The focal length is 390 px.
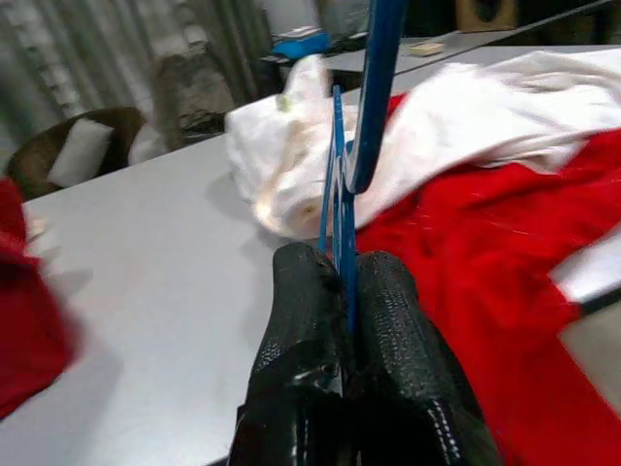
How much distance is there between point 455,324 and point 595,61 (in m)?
0.375

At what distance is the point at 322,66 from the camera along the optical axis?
0.505 meters

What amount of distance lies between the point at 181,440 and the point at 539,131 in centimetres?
33.8

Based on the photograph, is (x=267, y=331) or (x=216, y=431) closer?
(x=267, y=331)

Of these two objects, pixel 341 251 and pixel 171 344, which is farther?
pixel 171 344

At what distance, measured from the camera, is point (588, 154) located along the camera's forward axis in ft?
1.009

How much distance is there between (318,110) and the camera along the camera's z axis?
0.471 m

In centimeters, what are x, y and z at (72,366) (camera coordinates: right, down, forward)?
(-17.6, 10.2, 29.1)

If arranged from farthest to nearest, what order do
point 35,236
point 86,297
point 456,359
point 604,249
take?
1. point 35,236
2. point 86,297
3. point 604,249
4. point 456,359

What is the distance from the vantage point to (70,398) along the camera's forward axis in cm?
26.4

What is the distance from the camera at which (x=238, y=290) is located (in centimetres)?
32.2

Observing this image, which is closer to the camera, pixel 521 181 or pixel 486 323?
pixel 486 323

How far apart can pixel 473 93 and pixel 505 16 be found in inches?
31.15

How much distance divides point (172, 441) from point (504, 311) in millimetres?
193

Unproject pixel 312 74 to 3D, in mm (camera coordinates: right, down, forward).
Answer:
(5, -193, 488)

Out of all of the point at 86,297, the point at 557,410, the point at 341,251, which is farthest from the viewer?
the point at 86,297

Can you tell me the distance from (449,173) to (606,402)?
178 mm

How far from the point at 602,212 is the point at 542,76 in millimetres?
241

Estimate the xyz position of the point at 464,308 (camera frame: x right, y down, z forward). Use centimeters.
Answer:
(8.1, 4.1, 20.4)

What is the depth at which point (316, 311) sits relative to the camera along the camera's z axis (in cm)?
6.6

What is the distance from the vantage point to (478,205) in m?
0.269

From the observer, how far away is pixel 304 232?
1.020 feet

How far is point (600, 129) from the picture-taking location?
319mm
